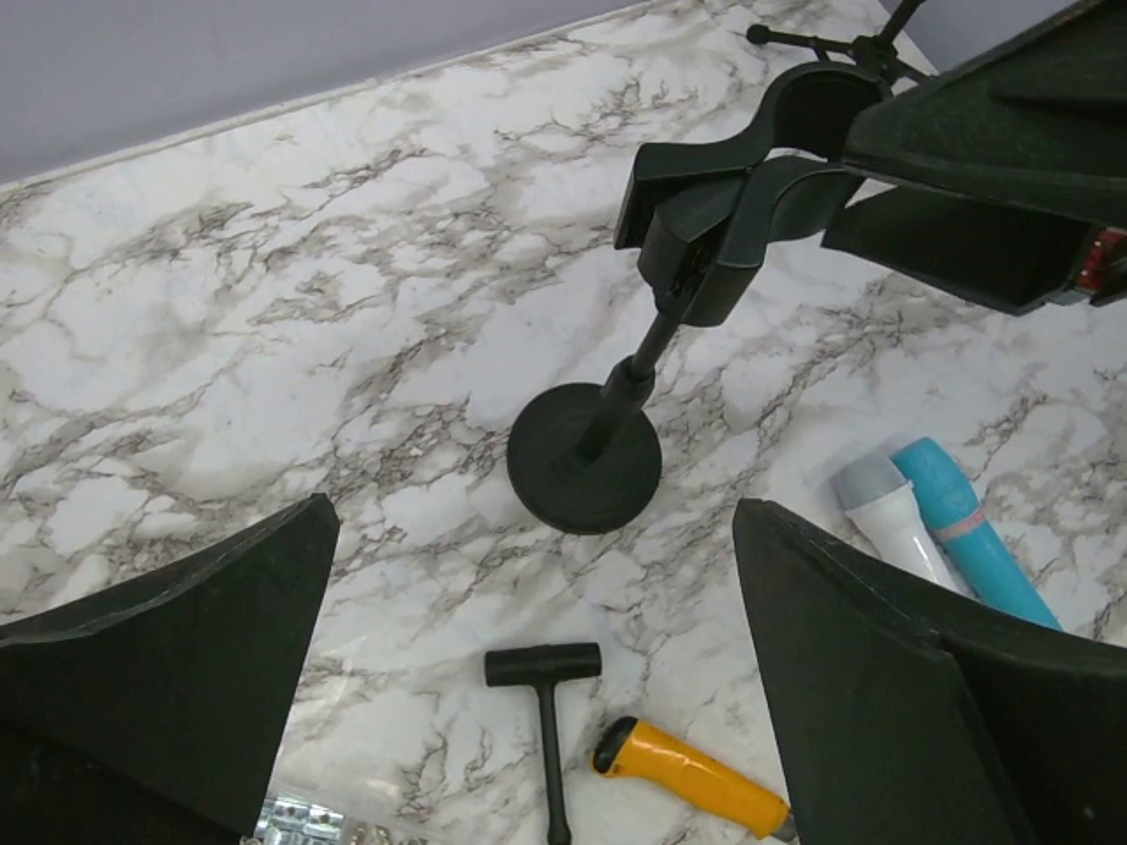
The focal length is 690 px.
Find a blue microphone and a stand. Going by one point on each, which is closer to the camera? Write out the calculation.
Blue microphone: pixel (953, 514), depth ≈ 48.8 cm
Stand: pixel (874, 51), depth ≈ 59.8 cm
Compare the depths: 48.8 < 59.8
Closer to the camera: blue microphone
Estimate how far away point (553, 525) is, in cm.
47.1
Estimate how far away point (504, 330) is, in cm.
51.8
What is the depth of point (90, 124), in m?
0.492
